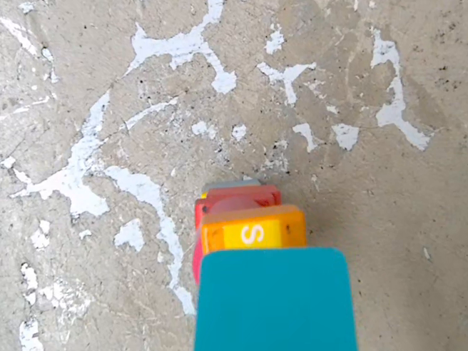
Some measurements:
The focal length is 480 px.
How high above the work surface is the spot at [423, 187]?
About 0.0 cm.

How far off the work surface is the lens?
About 26.6 cm.

